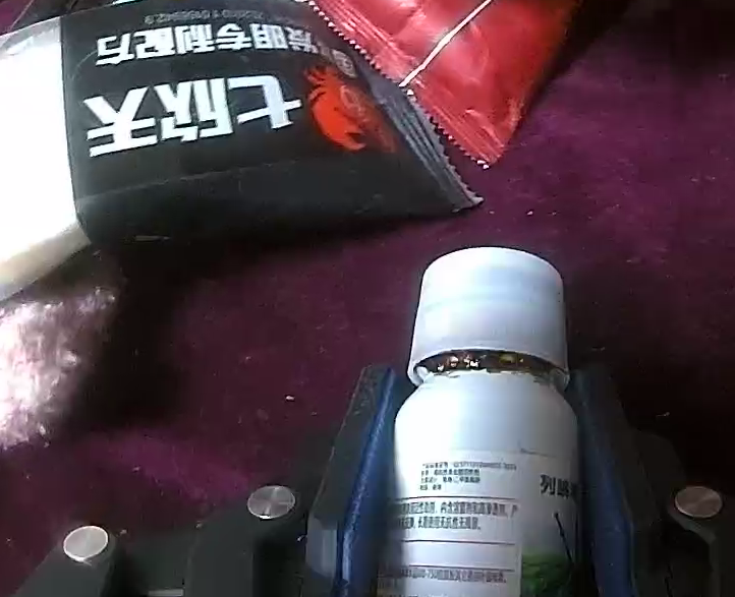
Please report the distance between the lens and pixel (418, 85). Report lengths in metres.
Approx. 0.141 metres
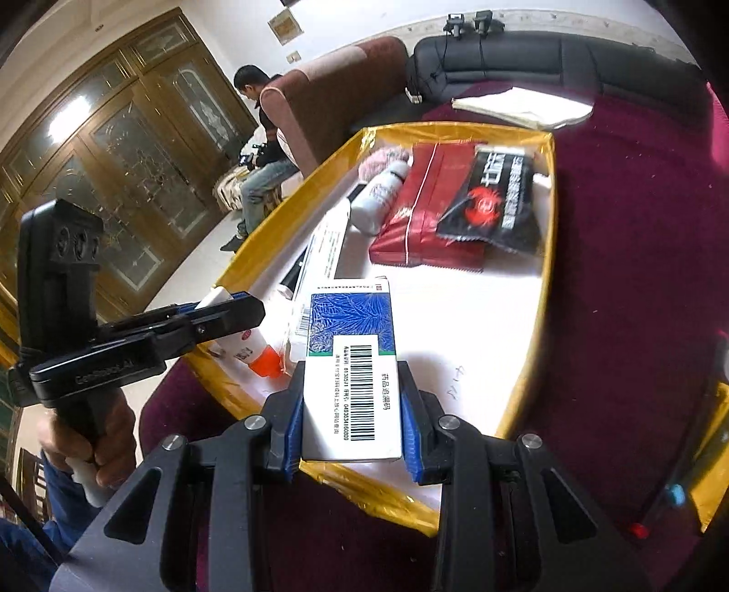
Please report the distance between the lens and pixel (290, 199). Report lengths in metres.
Approx. 0.252 metres
